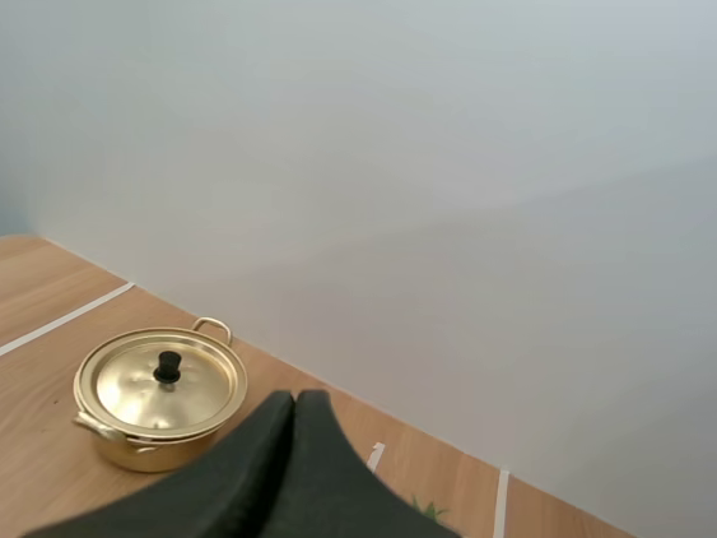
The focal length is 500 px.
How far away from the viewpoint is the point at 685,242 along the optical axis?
49.3cm

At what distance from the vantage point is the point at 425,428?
67.3 centimetres

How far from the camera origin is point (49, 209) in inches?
30.46

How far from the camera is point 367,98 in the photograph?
0.547 meters

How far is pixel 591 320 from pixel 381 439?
0.297 metres

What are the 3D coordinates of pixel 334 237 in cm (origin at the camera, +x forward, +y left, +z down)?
(62.0, 3.1, -3.9)

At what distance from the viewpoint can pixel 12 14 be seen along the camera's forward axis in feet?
2.192

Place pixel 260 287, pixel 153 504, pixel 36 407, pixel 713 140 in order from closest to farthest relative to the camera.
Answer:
1. pixel 153 504
2. pixel 713 140
3. pixel 36 407
4. pixel 260 287

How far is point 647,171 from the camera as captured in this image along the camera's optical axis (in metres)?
0.483

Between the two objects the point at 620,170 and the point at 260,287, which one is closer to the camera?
the point at 620,170

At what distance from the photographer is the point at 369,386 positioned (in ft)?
2.230

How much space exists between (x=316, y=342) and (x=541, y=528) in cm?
36.3

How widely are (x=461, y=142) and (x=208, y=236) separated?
36.7 centimetres

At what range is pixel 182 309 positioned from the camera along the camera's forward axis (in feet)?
2.454

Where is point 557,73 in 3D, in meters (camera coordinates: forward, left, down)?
(0.479, -0.192, -0.189)

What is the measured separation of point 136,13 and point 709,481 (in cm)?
88.5

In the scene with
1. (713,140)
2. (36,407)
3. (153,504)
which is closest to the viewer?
(153,504)

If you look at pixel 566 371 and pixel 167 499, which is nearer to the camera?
pixel 167 499

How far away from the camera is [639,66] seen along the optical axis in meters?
0.456

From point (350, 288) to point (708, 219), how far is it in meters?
0.392

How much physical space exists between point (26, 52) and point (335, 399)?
0.648m

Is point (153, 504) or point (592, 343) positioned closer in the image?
point (153, 504)

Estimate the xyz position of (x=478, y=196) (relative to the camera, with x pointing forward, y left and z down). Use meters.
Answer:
(0.544, -0.131, -0.079)
